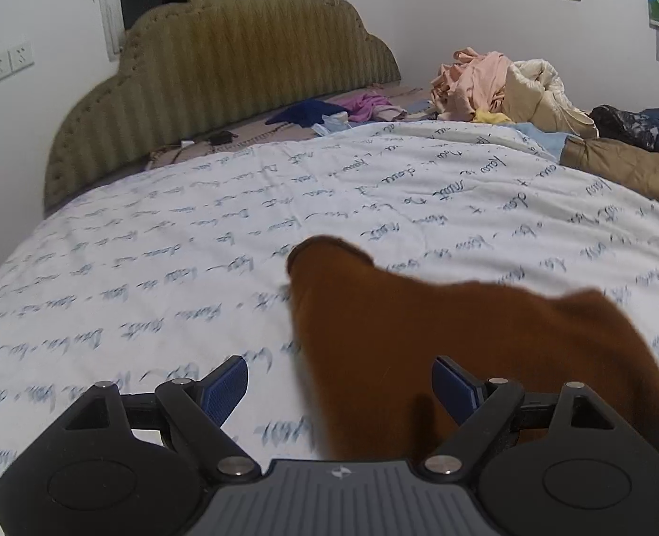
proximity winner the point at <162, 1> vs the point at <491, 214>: the point at <491, 214>
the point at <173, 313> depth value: 12.0 inches
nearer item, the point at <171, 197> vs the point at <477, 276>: the point at <477, 276>
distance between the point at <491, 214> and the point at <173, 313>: 14.1 inches
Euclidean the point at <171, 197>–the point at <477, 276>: 18.4 inches
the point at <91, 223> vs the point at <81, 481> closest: the point at <81, 481>
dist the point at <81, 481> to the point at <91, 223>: 22.5 inches
